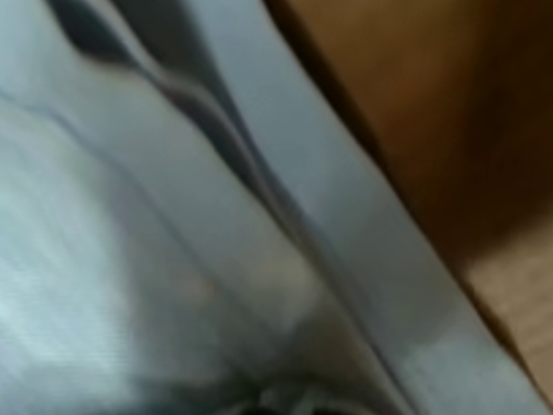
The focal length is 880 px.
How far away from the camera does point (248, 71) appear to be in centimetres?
8.1

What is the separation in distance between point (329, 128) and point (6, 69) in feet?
0.098

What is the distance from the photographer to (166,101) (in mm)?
79

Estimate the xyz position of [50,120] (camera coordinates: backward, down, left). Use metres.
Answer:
(-0.081, -0.008, 0.021)

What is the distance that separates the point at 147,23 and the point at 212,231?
0.072 feet

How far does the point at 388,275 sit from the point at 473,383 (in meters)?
0.017

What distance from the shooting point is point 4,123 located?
82 mm

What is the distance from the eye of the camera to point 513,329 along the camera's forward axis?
96 mm

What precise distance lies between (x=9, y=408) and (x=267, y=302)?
0.038m

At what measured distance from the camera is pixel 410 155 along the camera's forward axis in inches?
3.40

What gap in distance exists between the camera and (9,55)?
0.076 meters

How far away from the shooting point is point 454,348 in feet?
0.316

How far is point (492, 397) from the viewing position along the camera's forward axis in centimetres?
9.9

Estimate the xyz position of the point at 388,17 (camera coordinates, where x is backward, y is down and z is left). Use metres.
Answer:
(-0.079, -0.017, -0.010)

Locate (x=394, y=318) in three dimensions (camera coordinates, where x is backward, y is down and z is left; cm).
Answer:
(-9.5, 1.2, -1.3)

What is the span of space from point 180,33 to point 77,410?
0.051 m

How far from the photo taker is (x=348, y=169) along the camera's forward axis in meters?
0.086
